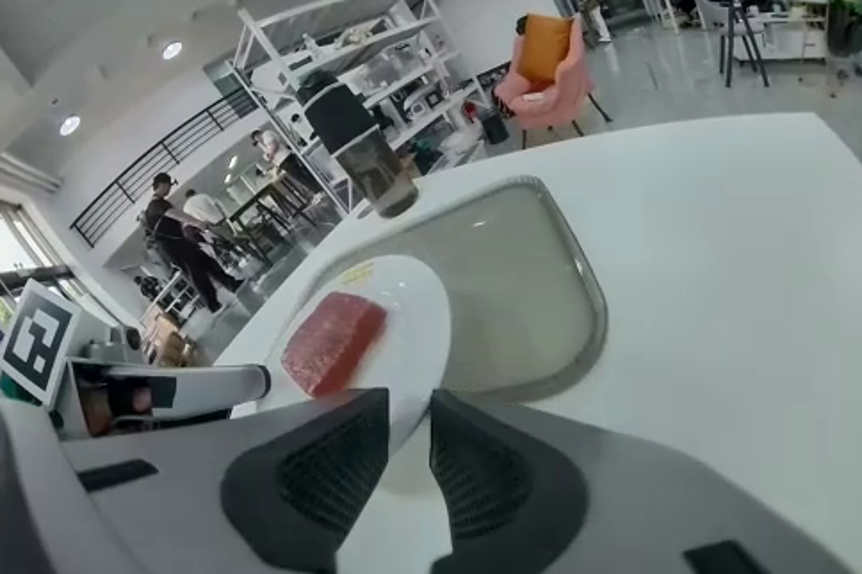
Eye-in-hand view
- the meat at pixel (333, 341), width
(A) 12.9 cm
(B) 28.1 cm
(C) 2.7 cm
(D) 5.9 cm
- D
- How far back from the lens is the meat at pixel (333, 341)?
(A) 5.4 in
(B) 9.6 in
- A
